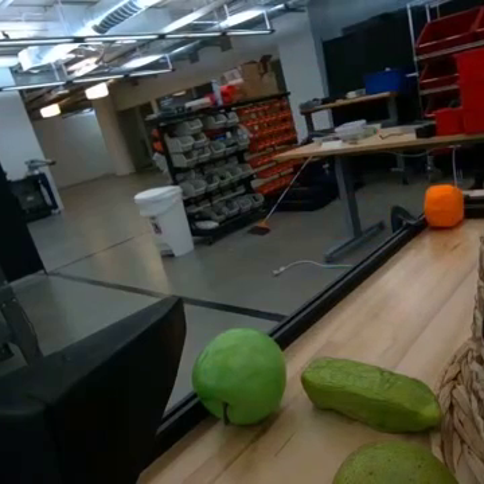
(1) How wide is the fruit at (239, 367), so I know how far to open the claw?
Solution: Approx. 3.1 inches
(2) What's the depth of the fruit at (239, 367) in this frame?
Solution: Approx. 14.1 inches
